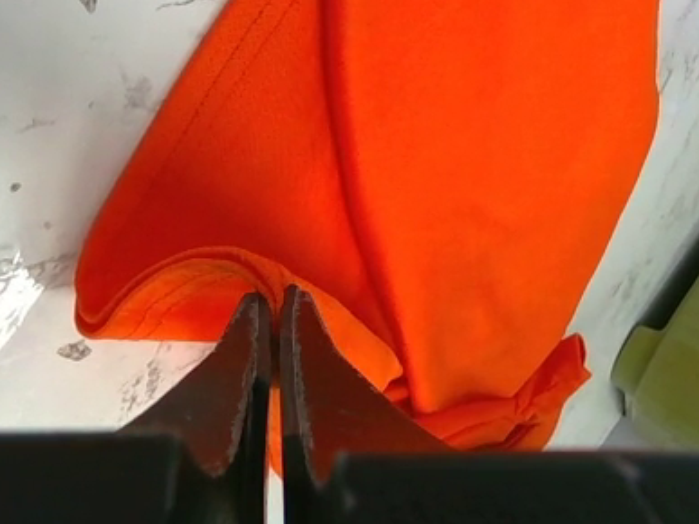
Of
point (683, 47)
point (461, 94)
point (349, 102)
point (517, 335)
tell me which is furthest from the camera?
point (683, 47)

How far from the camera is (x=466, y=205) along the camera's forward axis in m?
0.301

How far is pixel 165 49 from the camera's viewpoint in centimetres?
17.9

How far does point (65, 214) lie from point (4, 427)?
0.222 ft

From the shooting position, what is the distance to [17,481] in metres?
0.032

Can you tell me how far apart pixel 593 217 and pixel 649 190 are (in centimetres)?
15.6

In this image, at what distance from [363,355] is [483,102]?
109 mm

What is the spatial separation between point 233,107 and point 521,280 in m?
0.205

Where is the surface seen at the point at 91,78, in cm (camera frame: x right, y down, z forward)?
(-6.4, -4.5, 16.7)

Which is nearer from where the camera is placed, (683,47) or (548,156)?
(548,156)

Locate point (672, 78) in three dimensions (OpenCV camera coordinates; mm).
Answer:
(197, -113, 444)

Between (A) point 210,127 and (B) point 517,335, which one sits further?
(B) point 517,335

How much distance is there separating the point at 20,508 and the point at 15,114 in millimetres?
148

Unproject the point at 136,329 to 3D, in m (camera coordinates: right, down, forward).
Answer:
(-0.061, 0.019, 0.200)

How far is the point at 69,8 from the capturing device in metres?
0.155

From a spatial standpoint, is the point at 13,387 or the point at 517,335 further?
the point at 517,335

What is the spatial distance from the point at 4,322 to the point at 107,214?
1.56 inches

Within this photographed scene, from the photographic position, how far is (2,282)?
0.176 metres

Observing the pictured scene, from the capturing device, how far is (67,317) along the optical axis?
0.645 feet

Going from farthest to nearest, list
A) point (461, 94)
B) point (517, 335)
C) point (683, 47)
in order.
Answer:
point (683, 47) > point (517, 335) > point (461, 94)

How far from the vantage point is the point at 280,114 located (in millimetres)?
216

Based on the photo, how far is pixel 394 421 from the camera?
3.39 inches

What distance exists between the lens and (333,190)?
24.8 cm
